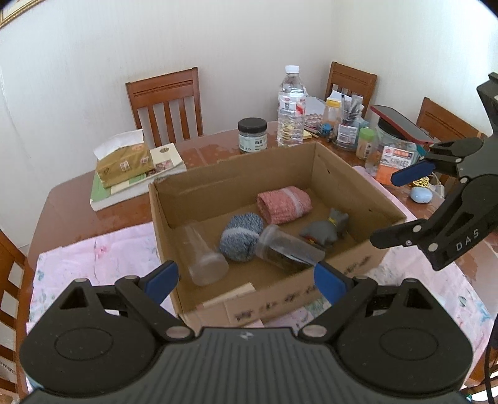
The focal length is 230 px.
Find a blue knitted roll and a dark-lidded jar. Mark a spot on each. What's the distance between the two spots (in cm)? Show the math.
Blue knitted roll: at (241, 238), depth ≈ 31.7 cm
Dark-lidded jar: at (253, 135), depth ≈ 52.5 cm
Difference in the image plane ≈ 21.3 cm
Depth difference = 52.5 - 31.7 = 20.8 cm
Total distance = √(difference in the image plane² + depth difference²) = √(21.3² + 20.8²) = 29.8 cm
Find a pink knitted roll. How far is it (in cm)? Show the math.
Position in the image: (285, 205)
Edges: (259, 211), (311, 199)
Apparent span = √((311 - 259)² + (211 - 199)²) = 53 px
Actual span ≈ 9.1 cm
Depth = focal length × actual span / apparent span = 230 × 9.1 / 53 = 39.5 cm
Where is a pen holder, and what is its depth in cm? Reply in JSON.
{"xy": [349, 130], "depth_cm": 53.5}
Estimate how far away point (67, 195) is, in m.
0.486
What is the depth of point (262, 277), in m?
0.317
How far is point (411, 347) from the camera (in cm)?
4.3
